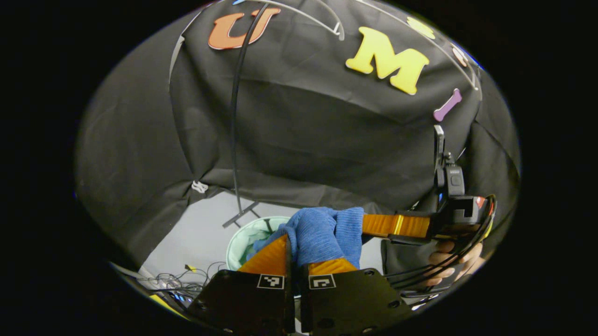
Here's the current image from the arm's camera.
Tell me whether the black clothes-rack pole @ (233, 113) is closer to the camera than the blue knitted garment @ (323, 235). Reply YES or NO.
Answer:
NO
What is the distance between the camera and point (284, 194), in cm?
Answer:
~91.1 cm
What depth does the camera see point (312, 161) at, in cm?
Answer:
~74.3 cm
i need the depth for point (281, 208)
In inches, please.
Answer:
~37.7 in
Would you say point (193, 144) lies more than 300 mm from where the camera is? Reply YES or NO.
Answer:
YES
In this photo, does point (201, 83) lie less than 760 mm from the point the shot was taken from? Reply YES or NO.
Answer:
YES
